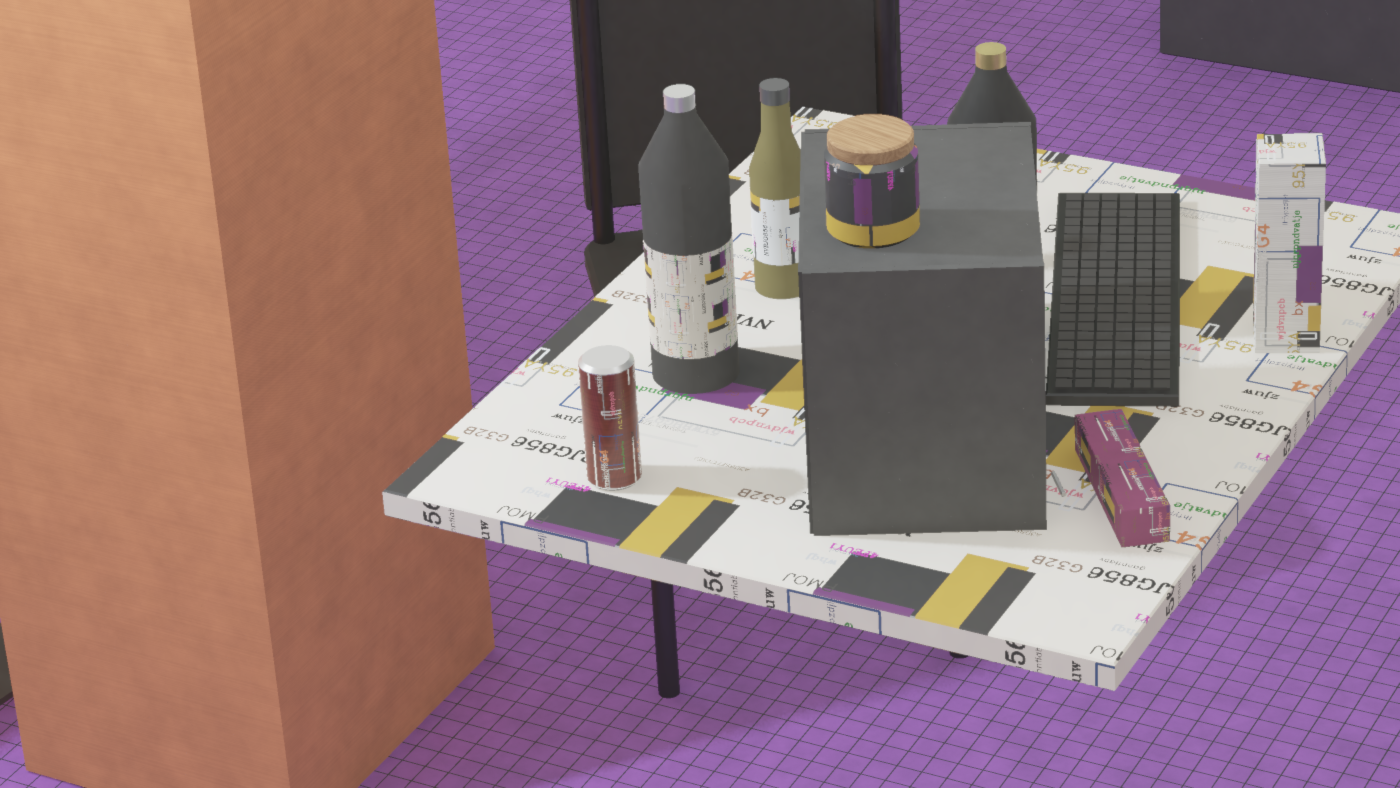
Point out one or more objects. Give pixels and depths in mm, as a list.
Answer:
- box (1122, 478): 3588 mm
- bottle (775, 196): 3948 mm

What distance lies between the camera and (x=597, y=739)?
191.71 inches

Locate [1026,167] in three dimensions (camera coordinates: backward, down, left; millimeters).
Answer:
(-3627, -212, -305)

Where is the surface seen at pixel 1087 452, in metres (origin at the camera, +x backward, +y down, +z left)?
(-3.657, 0.055, -0.366)

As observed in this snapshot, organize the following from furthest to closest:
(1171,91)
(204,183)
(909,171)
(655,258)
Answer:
1. (1171,91)
2. (204,183)
3. (655,258)
4. (909,171)

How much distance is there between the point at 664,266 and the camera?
378.2cm

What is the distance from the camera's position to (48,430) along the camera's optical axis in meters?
4.557

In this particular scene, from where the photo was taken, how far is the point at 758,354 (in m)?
3.909

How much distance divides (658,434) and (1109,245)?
566 millimetres

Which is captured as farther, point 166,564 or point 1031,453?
point 166,564

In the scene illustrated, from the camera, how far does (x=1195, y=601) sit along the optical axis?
5071 millimetres

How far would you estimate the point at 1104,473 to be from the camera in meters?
3.597

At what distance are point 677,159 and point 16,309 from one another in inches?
42.78

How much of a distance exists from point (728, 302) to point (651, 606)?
1.366 meters

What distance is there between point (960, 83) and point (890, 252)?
301.1 cm

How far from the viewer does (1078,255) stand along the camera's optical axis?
4021 mm

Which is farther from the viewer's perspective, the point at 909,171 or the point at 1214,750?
the point at 1214,750

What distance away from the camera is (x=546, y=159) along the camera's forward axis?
6.301 meters
